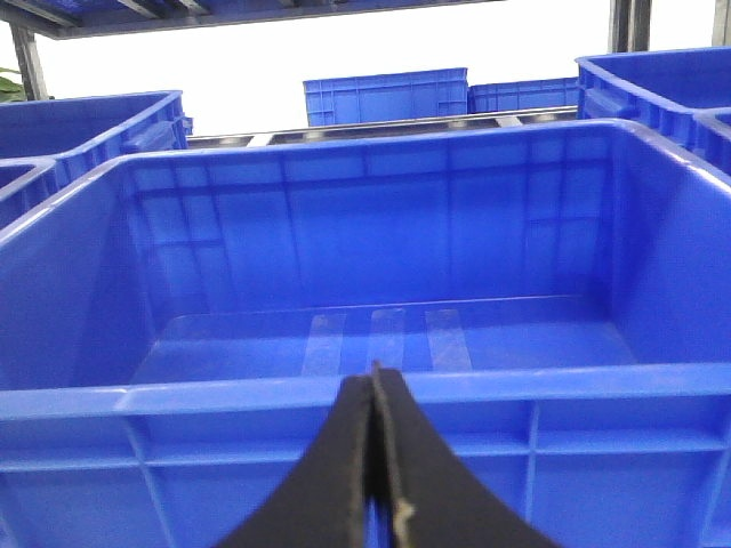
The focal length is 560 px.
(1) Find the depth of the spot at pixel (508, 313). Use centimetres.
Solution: Around 50.8 centimetres
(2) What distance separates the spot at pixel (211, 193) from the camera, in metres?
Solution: Around 0.488 metres
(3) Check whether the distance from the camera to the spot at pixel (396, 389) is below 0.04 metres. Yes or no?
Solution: No
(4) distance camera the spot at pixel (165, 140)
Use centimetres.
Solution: Around 70.0 centimetres
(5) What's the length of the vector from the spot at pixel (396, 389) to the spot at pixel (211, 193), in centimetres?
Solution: Around 41.6 centimetres
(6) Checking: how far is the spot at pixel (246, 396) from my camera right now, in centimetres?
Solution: Around 19.3 centimetres
